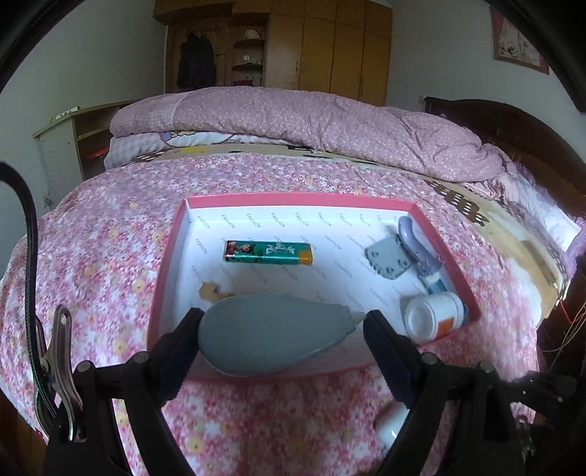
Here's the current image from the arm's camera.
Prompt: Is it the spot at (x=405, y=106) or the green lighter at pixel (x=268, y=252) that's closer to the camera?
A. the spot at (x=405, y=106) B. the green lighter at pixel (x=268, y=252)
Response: B. the green lighter at pixel (x=268, y=252)

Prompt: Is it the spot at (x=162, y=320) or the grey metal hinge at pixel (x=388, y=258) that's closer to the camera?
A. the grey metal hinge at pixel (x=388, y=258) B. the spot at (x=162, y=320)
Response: B. the spot at (x=162, y=320)

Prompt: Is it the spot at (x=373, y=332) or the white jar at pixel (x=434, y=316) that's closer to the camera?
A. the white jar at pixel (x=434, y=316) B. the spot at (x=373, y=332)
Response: B. the spot at (x=373, y=332)

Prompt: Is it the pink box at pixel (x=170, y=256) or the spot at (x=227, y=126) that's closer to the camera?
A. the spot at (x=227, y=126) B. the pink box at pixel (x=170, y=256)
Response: B. the pink box at pixel (x=170, y=256)

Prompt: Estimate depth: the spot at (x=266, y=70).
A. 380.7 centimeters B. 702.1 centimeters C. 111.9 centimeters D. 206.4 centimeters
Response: D. 206.4 centimeters

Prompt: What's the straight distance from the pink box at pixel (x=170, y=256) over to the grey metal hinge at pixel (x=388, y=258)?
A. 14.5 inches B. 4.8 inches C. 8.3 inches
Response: C. 8.3 inches

